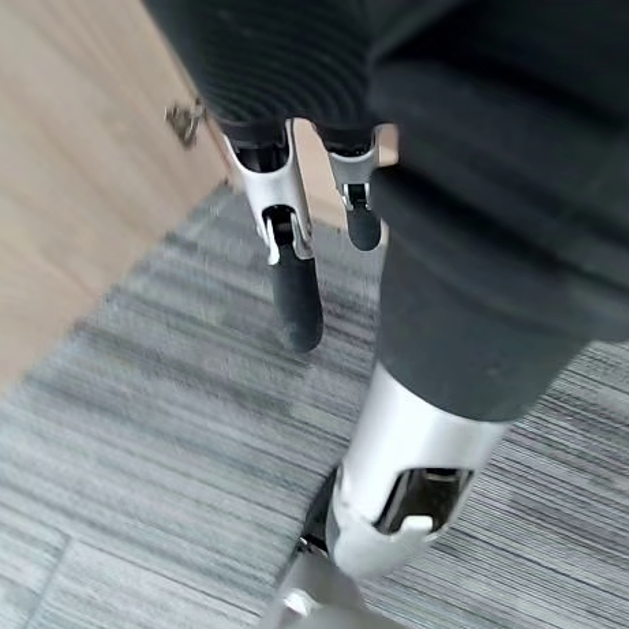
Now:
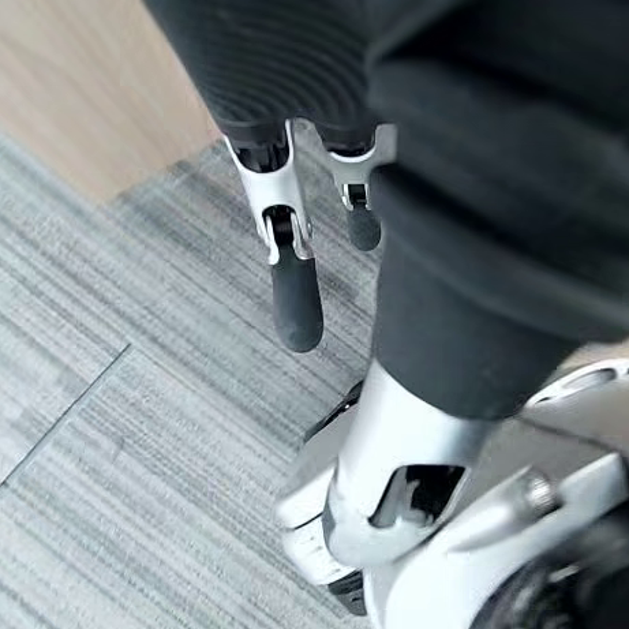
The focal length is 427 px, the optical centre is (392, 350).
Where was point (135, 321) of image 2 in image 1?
[69, 510]
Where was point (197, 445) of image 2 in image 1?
[164, 628]
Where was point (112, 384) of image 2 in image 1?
[62, 586]
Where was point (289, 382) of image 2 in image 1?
[245, 526]
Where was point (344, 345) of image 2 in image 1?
[294, 468]
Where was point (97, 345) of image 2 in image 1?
[37, 549]
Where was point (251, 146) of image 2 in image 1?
on the gripper
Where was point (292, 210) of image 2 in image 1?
on the gripper
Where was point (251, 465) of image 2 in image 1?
out of view
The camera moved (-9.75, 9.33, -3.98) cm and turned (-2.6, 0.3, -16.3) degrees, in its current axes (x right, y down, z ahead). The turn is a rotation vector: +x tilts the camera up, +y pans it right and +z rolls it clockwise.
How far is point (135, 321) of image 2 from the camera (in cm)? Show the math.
Match in image 1: (69, 510)
Lens distortion: small
Without the rotation = (69, 510) rotated by (2.6, -0.3, 16.3) degrees = (40, 393)
Shift in x = 40 - 135 = -95 px
Pixels from centre = 40 - 392 = -352 px
Depth = (focal length · move right - pixels from centre · move ahead) / shift = (427 · (-9.75) - (-352) · (-3.98)) / (-95) = (-4163.25 - 1400.96) / (-95) = -5564.21 / (-95) = 58.6 cm
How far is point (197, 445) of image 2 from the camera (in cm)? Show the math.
Match in image 1: (164, 628)
Lens distortion: small
Without the rotation = (164, 628) rotated by (2.6, -0.3, 16.3) degrees = (102, 529)
Shift in x = 102 - 197 = -95 px
Pixels from centre = 102 - 392 = -290 px
Depth = (focal length · move right - pixels from centre · move ahead) / shift = (427 · (-9.75) - (-290) · (-3.98)) / (-95) = (-4163.25 - 1154.2) / (-95) = -5317.45 / (-95) = 56.0 cm
